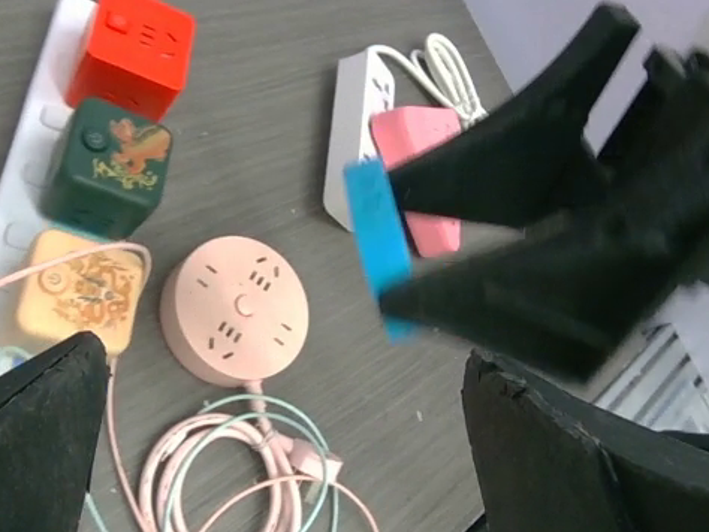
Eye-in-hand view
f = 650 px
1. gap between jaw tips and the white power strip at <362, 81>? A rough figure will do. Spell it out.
Seventeen inches
